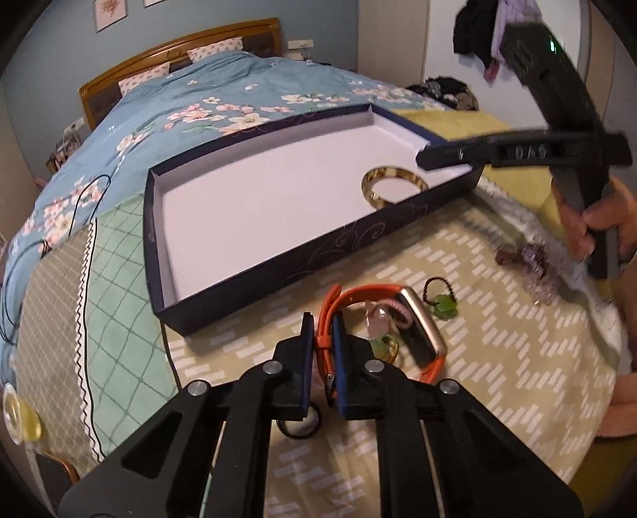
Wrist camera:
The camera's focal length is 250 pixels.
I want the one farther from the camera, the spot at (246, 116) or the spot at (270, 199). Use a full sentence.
Of the pair the spot at (246, 116) and the spot at (270, 199), the one farther out is the spot at (246, 116).

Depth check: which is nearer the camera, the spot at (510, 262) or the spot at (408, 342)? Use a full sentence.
Of the spot at (510, 262) and the spot at (408, 342), nearest the camera position is the spot at (408, 342).

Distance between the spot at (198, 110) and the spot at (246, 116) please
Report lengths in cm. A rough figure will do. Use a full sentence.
The distance of the spot at (198, 110) from the spot at (246, 116) is about 20 centimetres.

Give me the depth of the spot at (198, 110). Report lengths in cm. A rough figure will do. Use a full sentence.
Measured from the camera, the spot at (198, 110) is 56 centimetres away.

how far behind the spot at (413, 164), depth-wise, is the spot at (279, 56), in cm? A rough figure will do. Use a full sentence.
The camera's distance to the spot at (279, 56) is greater than its distance to the spot at (413, 164) by 135 centimetres.

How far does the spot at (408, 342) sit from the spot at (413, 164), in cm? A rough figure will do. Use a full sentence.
The distance separating the spot at (413, 164) and the spot at (408, 342) is roughly 20 centimetres.

